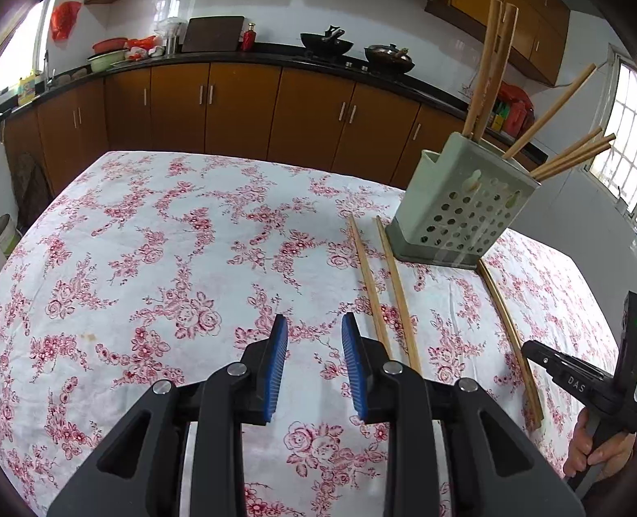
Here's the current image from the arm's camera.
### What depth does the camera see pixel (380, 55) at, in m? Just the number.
1.054

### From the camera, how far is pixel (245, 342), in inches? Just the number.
6.1

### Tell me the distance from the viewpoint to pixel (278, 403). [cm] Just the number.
13.2

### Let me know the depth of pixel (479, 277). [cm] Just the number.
27.2

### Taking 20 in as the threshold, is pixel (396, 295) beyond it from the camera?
Nope

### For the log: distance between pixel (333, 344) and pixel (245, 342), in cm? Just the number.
6.0

